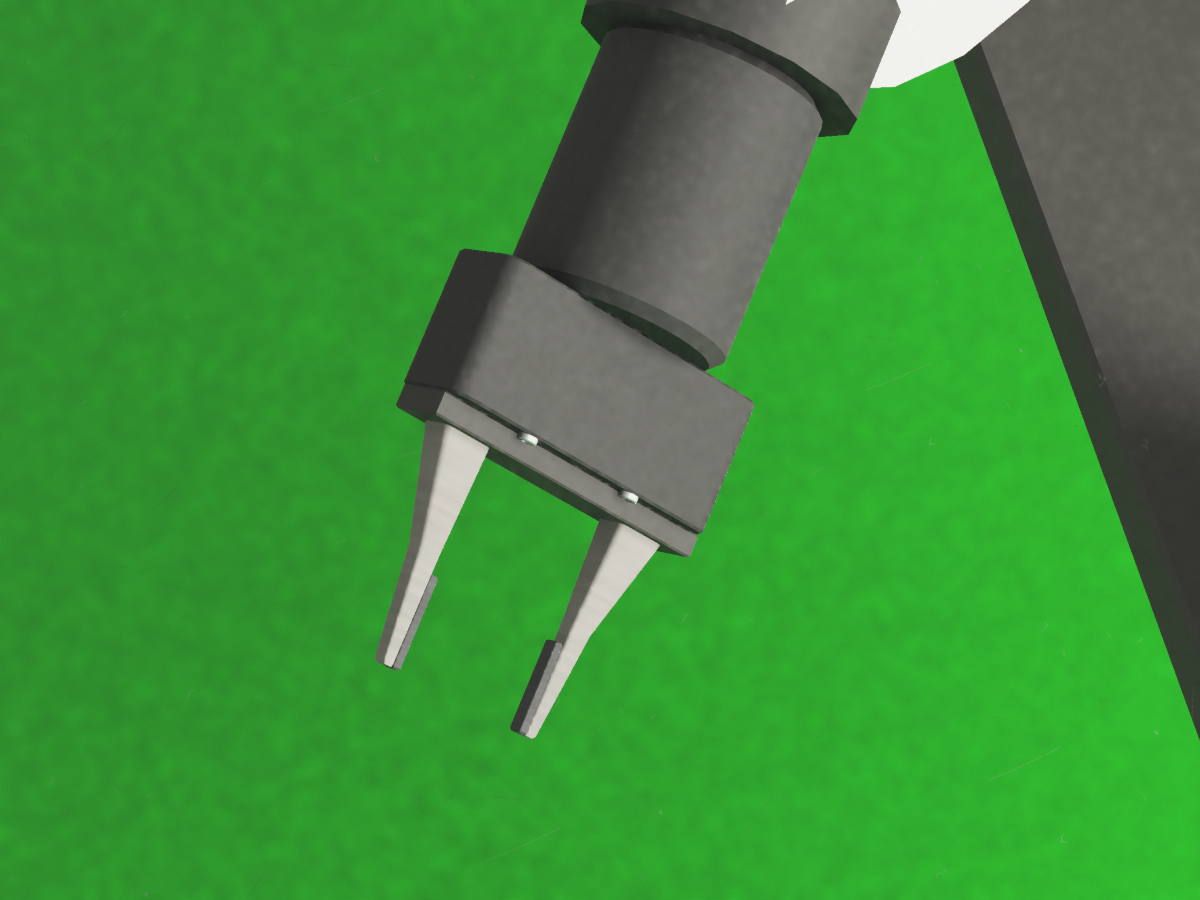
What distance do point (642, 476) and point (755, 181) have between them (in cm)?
7.4

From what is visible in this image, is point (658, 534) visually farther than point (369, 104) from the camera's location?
No

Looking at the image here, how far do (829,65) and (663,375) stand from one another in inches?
3.22

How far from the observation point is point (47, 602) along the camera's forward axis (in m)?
2.39

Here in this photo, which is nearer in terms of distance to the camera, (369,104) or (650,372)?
(650,372)

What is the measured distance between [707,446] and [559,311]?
5.7cm

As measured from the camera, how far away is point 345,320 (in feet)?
8.31

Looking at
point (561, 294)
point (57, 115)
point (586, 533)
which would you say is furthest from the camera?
point (57, 115)

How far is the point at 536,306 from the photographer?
0.90 m

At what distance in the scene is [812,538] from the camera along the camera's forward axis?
243.3 cm

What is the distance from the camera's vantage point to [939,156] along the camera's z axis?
8.643 feet

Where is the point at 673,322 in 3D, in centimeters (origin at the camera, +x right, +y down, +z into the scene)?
(1.7, -2.9, 90.9)

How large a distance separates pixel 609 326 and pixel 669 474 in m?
0.04

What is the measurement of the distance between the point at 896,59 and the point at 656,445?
0.368 feet

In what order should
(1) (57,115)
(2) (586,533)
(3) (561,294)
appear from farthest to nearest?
1. (1) (57,115)
2. (2) (586,533)
3. (3) (561,294)

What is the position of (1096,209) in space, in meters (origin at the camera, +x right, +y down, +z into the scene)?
(0.168, -0.081, 1.341)

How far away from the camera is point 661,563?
241.8 centimetres

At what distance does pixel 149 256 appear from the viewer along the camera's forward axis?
256.2 cm

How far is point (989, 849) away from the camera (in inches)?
90.33

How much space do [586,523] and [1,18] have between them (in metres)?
0.58

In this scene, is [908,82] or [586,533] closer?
[586,533]

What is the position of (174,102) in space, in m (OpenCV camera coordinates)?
(-0.284, -0.232, 2.648)

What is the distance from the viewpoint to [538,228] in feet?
3.02
